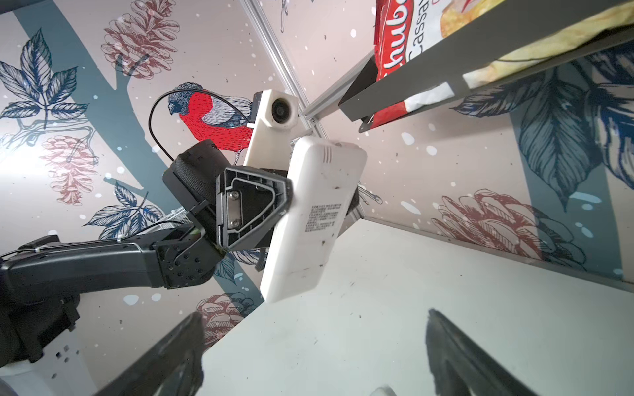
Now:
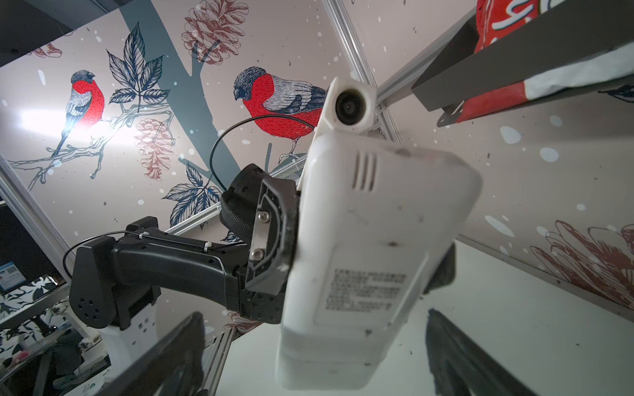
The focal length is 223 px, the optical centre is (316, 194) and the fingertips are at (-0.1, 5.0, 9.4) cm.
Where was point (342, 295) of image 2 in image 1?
[313, 221]
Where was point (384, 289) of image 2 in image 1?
[332, 213]
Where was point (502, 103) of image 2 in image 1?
[394, 114]
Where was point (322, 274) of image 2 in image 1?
[306, 210]
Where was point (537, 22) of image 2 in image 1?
[405, 67]
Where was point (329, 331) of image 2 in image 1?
[305, 246]
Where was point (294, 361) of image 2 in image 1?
[284, 275]
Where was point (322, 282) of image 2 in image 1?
[305, 215]
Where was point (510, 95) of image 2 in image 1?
[398, 109]
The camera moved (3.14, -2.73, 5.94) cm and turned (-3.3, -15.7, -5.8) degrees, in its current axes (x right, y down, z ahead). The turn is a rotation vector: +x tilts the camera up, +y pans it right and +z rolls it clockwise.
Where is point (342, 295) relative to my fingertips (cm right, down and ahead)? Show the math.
In image 1: (313, 221)
Lens distortion: small
With the camera's turn undone = (313, 221) rotated by (3.3, 15.7, 5.8) degrees = (373, 211)
Disparity in y = 211 − 295 = -84 px
Pixels from centre = 211 − 194 = 17 px
Depth = (focal length × move down − pixels from centre × move ahead) / disparity = (223 × (-2.73) − 17 × 5.94) / (-84) = (-608.79 − 100.98) / (-84) = -709.77 / (-84) = 8.4 cm
Right of the camera ≈ 1.0 cm
Down from the camera ≈ 3.6 cm
From the fingertips = (right, down, depth) − fingertips = (1.0, 3.6, 8.4) − (-0.1, 5.0, 9.4) = (1.1, -1.4, -1.0) cm
Between the fingers? maybe
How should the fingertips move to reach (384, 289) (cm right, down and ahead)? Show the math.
In image 1: (332, 213)
Lens distortion: small
With the camera's turn undone = (332, 213) rotated by (3.3, 15.7, 5.8) degrees = (395, 206)
Disparity in y = 206 − 289 = -83 px
Pixels from centre = 206 − 194 = 12 px
Depth = (focal length × move down − pixels from centre × move ahead) / disparity = (223 × (-2.73) − 12 × 5.94) / (-83) = (-608.79 − 71.28) / (-83) = -680.07 / (-83) = 8.2 cm
Right of the camera ≈ 2.5 cm
Down from the camera ≈ 3.3 cm
From the fingertips = (right, down, depth) − fingertips = (2.5, 3.3, 8.2) − (-0.1, 5.0, 9.4) = (2.6, -1.7, -1.2) cm
Between the fingers? no
